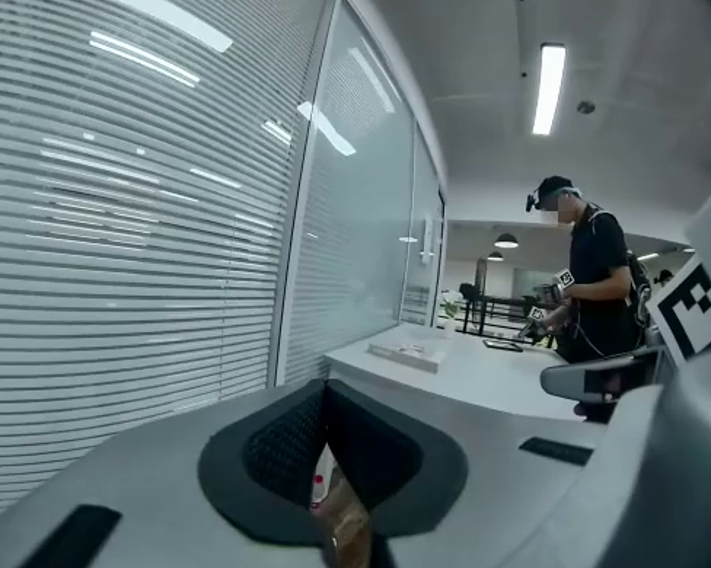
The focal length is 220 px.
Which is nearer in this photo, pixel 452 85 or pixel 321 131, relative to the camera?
pixel 321 131

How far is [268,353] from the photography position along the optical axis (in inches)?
21.49

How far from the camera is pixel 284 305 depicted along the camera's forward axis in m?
0.554

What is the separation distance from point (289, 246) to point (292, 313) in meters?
0.191

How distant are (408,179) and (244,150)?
4.178 feet

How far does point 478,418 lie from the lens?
1.653ft

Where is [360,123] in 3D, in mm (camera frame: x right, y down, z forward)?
(37, -690, 814)

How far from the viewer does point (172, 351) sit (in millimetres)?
329

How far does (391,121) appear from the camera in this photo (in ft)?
3.645

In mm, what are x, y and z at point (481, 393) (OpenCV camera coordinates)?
(367, 316, 568)

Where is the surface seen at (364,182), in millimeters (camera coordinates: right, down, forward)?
(47, -433, 890)

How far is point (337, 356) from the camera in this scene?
0.750m

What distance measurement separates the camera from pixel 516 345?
111.6 cm

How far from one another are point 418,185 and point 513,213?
6.891 ft

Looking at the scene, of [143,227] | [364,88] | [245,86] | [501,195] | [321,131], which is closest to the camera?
[143,227]

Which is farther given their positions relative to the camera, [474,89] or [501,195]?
[501,195]

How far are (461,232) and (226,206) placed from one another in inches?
152.72

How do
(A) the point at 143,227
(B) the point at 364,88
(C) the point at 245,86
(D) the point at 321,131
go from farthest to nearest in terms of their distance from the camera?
(B) the point at 364,88 → (D) the point at 321,131 → (C) the point at 245,86 → (A) the point at 143,227

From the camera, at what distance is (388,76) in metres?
1.049

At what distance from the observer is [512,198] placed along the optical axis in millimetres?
2779

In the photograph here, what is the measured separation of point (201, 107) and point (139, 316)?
1.399 feet

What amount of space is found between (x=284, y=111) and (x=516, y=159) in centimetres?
368.7

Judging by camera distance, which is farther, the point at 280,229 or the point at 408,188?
the point at 408,188
